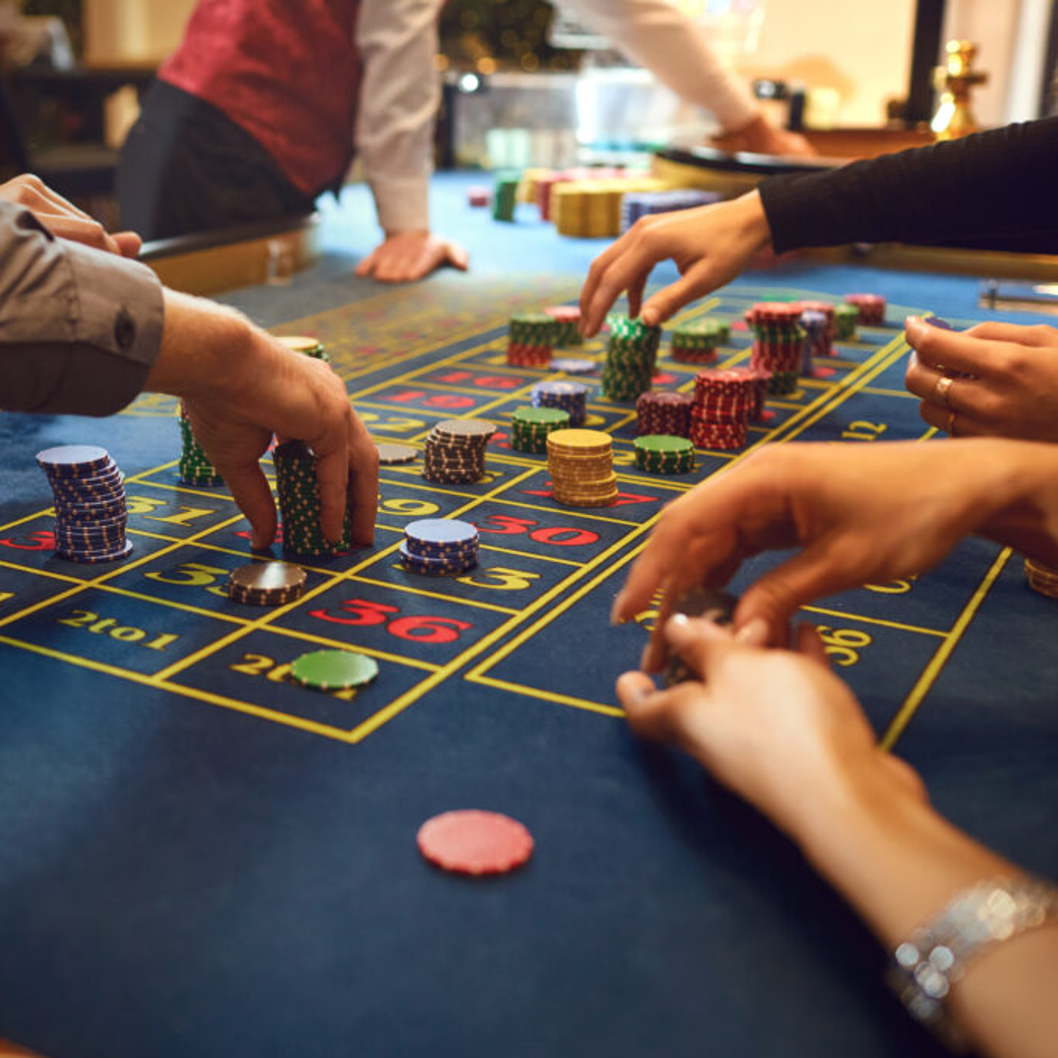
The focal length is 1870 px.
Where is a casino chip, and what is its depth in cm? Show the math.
Position in the image: (476, 843)
Opposite edges: (415, 838), (534, 846)
Span in pixels = sqrt((534 - 415)**2 + (846 - 838)**2) = 119 px
Actual span ~ 4.1 cm
Distance = focal length * actual span / span in pixels = 1870 * 4.1 / 119 = 64.4 cm
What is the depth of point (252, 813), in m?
0.66
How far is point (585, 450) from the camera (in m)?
0.97
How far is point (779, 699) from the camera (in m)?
0.63
